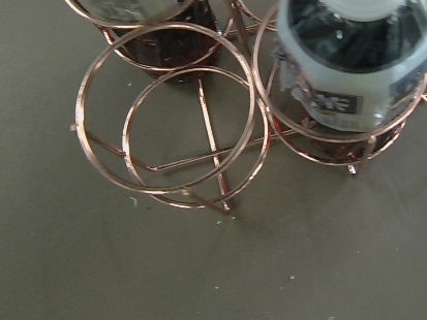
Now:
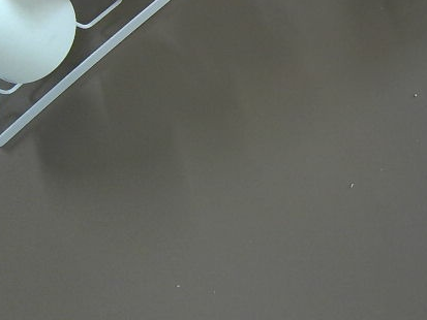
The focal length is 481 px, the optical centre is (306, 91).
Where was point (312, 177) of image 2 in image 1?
out of view
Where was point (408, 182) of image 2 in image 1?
out of view
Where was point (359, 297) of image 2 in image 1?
out of view
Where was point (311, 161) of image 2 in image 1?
out of view
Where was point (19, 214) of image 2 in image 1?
out of view
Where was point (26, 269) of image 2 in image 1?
out of view
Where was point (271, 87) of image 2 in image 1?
out of view
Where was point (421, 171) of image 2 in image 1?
out of view
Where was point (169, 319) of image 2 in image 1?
out of view
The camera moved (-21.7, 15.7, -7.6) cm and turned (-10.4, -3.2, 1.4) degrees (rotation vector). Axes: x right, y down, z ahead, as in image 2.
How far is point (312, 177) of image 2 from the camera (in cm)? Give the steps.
In image 1: out of view, so can't triangulate
Depth ~ 39.7 cm
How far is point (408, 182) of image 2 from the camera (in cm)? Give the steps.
In image 1: out of view, so can't triangulate
Depth ~ 38.9 cm
